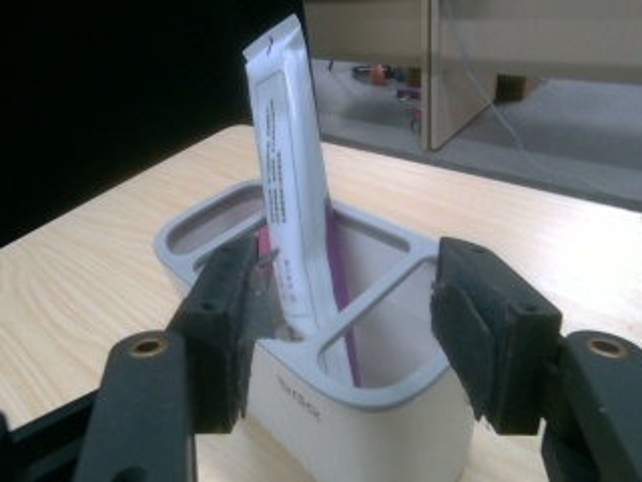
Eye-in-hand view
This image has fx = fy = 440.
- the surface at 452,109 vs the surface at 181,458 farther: surface at 452,109
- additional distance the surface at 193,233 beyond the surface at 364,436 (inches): 3.5
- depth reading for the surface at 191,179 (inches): 19.7
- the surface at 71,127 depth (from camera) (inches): 22.9
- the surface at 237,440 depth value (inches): 9.6
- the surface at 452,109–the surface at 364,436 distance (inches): 71.4
